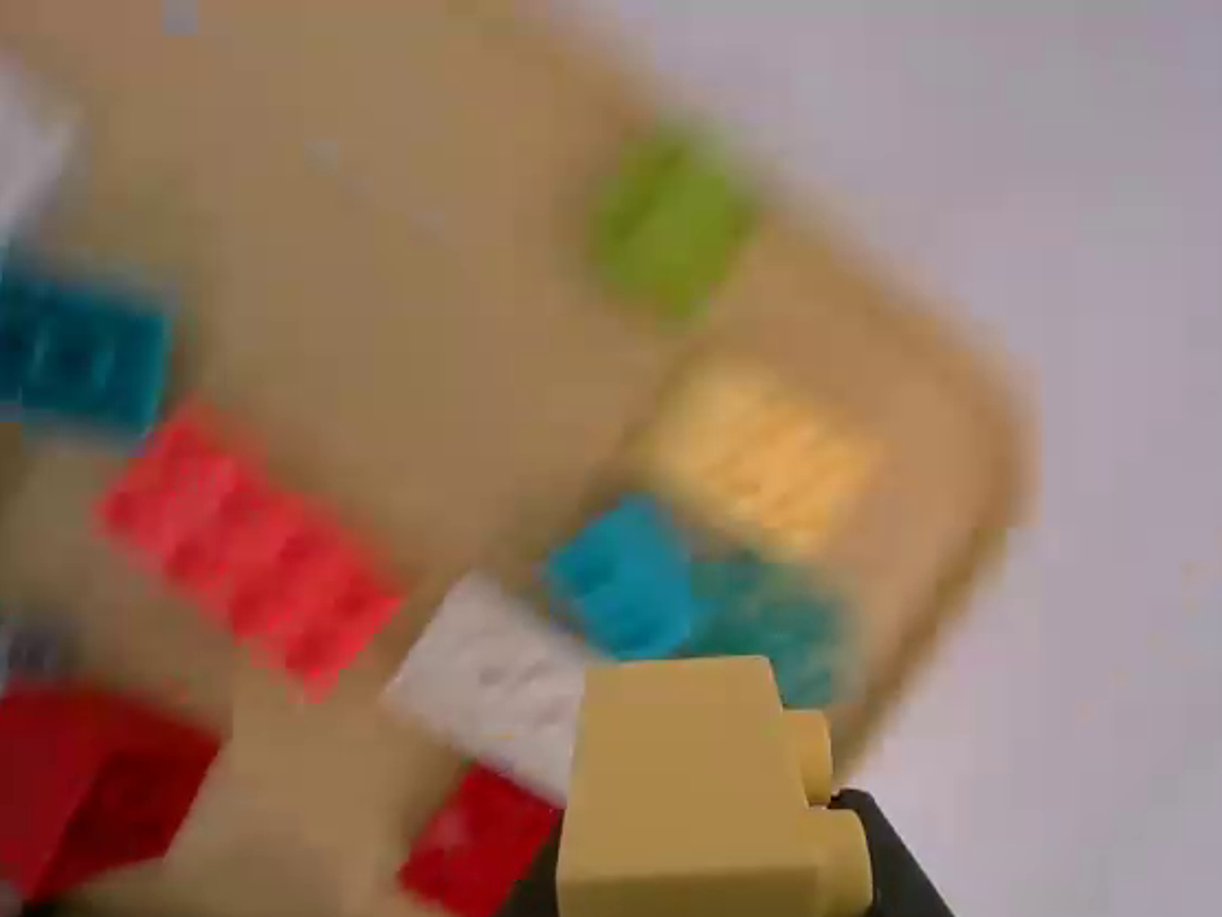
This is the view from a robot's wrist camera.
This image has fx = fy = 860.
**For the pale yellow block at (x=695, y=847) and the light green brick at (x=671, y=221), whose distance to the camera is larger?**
light green brick

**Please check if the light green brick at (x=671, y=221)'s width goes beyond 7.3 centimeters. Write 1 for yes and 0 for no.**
0

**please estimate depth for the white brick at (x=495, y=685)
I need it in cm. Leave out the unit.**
18.9

